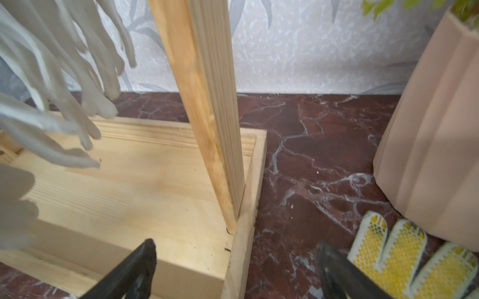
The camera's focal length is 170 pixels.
Compute the lateral displacement of the yellow patterned glove seen at (404, 258) from the center of the fingertips. [cm]
18.8 to the right
What is the depth gap between the gripper fingertips and the yellow patterned glove seen at (404, 258), along the approach direction only (cm)? Digits only.
5.6
Fingertips to the pink plant pot seen at (427, 130), what's the distance (cm)? Digits only.
19.9
